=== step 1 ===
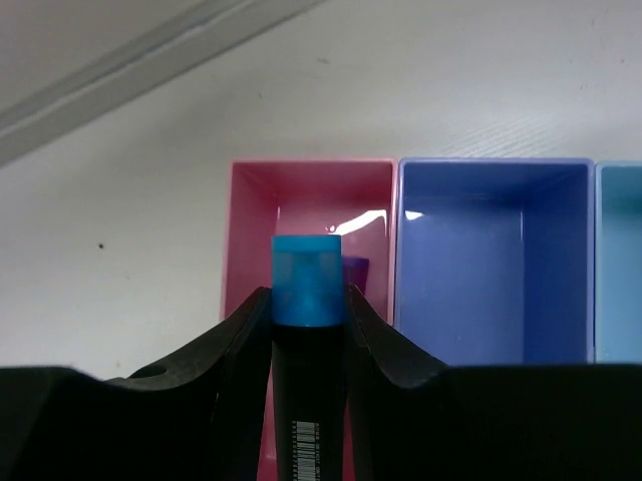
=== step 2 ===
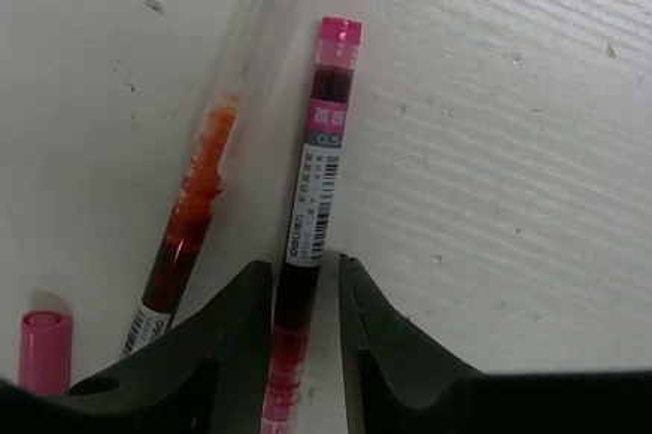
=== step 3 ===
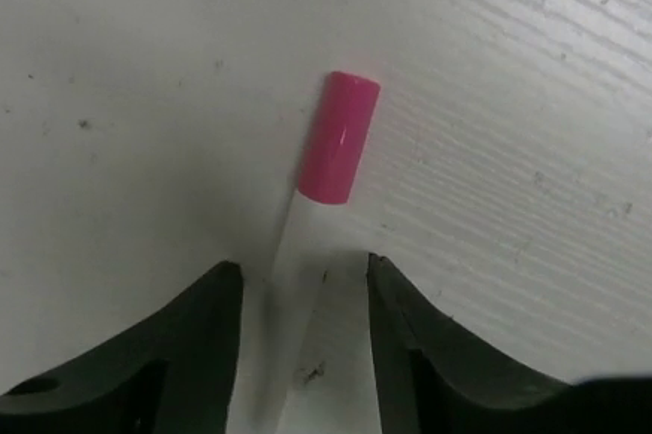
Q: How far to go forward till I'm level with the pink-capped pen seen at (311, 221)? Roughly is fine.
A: 0.01 m.
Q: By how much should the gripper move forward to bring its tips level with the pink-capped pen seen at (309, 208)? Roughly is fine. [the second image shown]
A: 0.01 m forward.
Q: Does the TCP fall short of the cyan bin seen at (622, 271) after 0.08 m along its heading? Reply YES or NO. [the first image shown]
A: NO
